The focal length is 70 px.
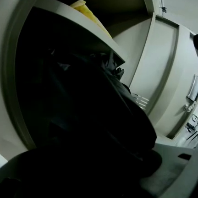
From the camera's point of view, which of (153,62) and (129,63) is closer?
(153,62)

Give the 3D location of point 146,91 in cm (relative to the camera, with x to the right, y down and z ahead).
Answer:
(15.6, -2.7, 19.9)

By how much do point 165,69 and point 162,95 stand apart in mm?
85

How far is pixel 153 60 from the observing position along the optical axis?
0.170 metres

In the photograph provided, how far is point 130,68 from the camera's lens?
0.216m

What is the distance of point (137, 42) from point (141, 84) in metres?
0.154

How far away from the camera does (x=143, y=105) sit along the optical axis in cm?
21.1

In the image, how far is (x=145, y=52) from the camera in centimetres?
17.3

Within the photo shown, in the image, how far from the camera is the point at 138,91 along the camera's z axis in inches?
8.35

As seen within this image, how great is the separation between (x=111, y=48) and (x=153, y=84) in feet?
0.557

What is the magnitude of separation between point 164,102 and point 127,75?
0.155 metres

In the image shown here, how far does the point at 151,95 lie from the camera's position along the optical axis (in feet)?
0.635

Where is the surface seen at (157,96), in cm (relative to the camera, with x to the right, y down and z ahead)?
(19.0, -1.0, 18.5)

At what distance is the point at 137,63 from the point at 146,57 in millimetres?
37

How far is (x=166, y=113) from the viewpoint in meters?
0.171

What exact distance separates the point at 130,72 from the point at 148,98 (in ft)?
0.356

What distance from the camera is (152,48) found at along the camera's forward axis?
0.161 m

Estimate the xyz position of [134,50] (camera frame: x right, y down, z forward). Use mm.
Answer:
(121, -173, 197)

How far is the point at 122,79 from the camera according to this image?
9.41 inches
